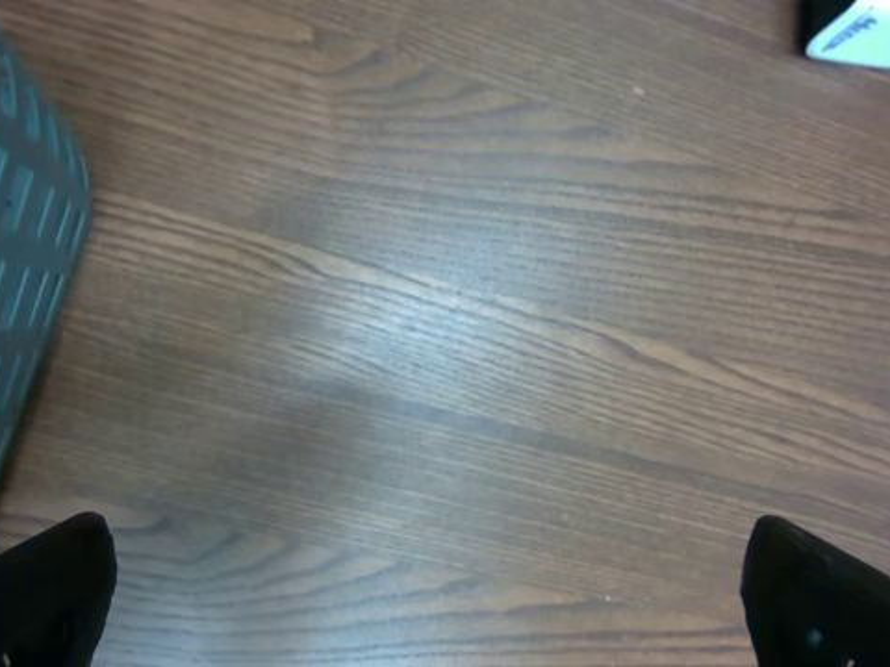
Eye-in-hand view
You point straight at the white barcode scanner after moving 11.0 inches to the right and 3.1 inches up.
The fingertips would draw even with the white barcode scanner after a forward move of 13.5 inches.
